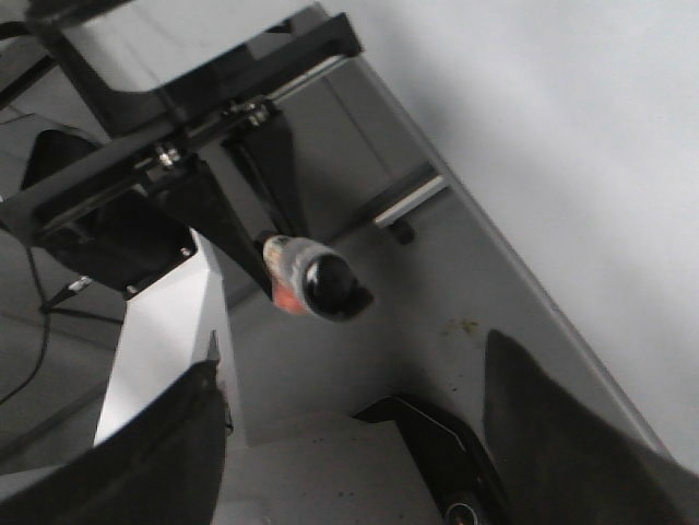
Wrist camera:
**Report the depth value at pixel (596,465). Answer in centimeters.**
approx. 7.1 cm

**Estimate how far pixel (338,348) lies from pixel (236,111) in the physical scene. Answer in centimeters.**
approx. 103.5 cm

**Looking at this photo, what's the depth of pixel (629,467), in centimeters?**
approx. 7.0 cm

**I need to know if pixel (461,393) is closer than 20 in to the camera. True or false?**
false

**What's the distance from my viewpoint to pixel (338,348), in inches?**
approx. 47.4 in

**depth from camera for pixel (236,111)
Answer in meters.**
approx. 0.207 m

